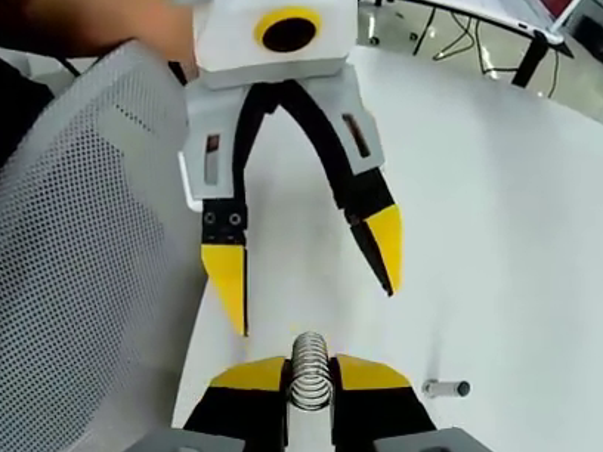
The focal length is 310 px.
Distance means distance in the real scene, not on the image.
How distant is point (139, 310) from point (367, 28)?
229.8cm

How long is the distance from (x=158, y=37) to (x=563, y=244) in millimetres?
466

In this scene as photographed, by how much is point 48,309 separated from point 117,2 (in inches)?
9.06

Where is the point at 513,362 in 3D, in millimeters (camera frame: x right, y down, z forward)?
(198, 128, 225)

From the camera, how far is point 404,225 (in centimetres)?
29.5

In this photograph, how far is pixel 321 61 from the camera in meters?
0.139

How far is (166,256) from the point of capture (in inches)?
10.97

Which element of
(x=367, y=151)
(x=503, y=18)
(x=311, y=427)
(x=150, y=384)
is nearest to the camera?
(x=367, y=151)

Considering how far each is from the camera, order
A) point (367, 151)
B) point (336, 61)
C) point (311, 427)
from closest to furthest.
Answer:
1. point (336, 61)
2. point (367, 151)
3. point (311, 427)

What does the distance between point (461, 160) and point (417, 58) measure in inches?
8.96

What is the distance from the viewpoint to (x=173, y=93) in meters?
0.250

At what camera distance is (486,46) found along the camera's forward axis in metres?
1.884

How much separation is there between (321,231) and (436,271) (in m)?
0.115

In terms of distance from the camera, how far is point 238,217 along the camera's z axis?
148mm

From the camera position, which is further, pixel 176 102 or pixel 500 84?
pixel 500 84

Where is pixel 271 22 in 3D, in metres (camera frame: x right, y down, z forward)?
(-0.012, -0.080, 0.105)

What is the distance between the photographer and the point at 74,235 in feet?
0.605

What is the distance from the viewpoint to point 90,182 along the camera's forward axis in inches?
7.63

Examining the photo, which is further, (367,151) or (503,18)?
(503,18)

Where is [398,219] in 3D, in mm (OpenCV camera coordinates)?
(53, -4, 167)

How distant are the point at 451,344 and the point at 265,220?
0.206 meters

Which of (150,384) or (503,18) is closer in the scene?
(150,384)

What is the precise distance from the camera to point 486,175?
32.7 cm
